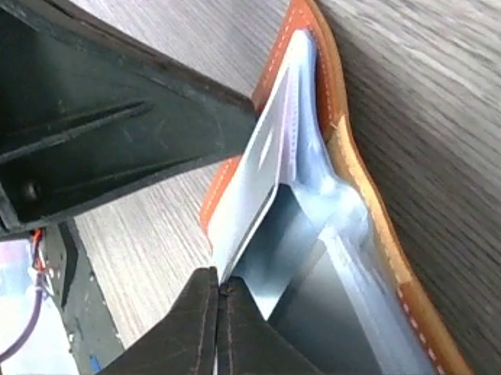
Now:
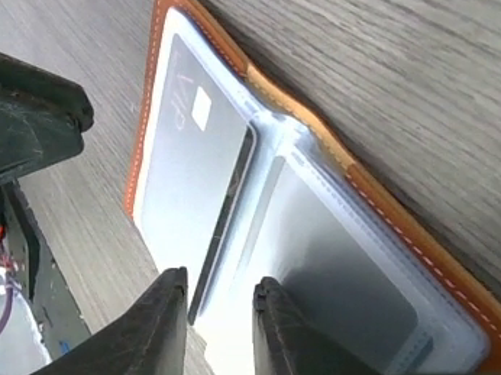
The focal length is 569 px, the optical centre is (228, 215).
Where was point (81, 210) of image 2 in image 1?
[131, 230]
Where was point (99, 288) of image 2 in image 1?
[141, 311]
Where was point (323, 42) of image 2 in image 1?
[458, 112]
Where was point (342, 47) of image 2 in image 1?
[482, 121]
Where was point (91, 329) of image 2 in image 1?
[127, 346]
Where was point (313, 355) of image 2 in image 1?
on the gripper
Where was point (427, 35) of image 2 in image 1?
out of view
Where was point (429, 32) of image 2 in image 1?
out of view
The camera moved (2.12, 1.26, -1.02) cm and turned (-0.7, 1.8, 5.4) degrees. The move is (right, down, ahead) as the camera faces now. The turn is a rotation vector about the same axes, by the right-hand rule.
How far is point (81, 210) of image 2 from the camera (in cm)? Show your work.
Match in image 1: (131, 230)
Lens distortion: small
Corrected for the turn = (131, 230) rotated by (0.7, -1.8, -5.4) degrees = (114, 233)
Disparity in x = 114 - 81 = 33 px
Pixels from centre = 114 - 228 = -114 px
Depth = (focal length * move right - pixels from centre * move ahead) / disparity = (569 * 2.12 - (-114) * (-1.02)) / 33 = (1206.28 - 116.28) / 33 = 1090 / 33 = 33.0 cm
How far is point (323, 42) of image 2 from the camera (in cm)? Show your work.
Match in image 1: (458, 112)
Lens distortion: small
Corrected for the turn = (458, 112) rotated by (0.7, -1.8, -5.4) degrees = (427, 86)
Disparity in x = 427 - 323 = 104 px
Pixels from centre = 427 - 228 = 199 px
Depth = (focal length * move right - pixels from centre * move ahead) / disparity = (569 * 2.12 - 199 * (-1.02)) / 104 = (1206.28 - (-202.98)) / 104 = 1409.26 / 104 = 13.6 cm
